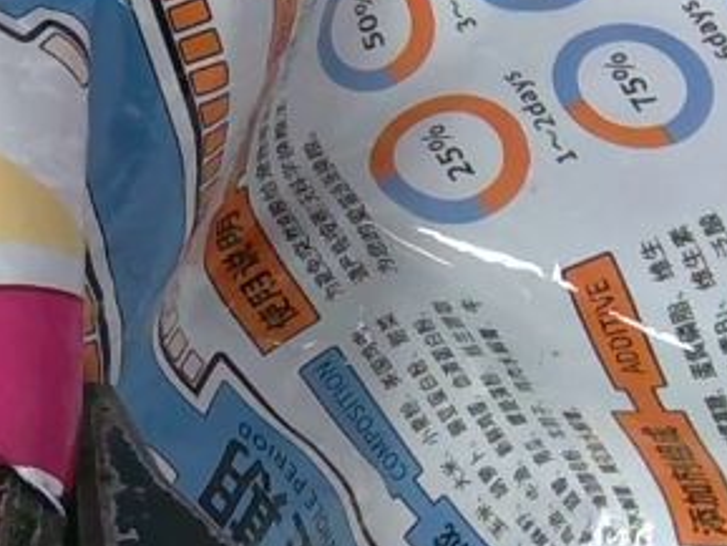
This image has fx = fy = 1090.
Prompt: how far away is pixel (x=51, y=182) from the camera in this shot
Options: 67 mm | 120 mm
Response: 120 mm

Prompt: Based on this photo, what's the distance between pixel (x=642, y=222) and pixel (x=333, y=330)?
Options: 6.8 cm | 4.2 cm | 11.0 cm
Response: 6.8 cm

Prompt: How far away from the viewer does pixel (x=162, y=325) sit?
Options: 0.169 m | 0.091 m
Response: 0.169 m

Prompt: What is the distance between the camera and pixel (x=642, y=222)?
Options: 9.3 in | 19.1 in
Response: 9.3 in

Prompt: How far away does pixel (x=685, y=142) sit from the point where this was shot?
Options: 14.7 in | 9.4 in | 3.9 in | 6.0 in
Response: 9.4 in

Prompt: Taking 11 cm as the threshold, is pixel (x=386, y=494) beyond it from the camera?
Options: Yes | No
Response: Yes

